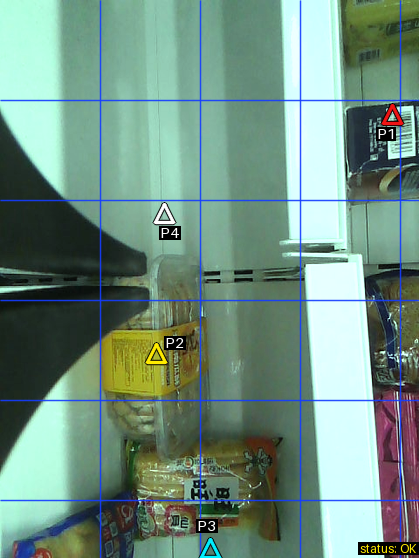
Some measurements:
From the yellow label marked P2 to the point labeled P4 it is 25.6 cm.
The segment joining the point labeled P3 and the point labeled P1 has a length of 61.3 cm.
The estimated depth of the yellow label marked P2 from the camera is 47.6 cm.
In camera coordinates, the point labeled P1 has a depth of 26.4 cm.
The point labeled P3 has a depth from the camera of 61.9 cm.
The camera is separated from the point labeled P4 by 65.6 cm.
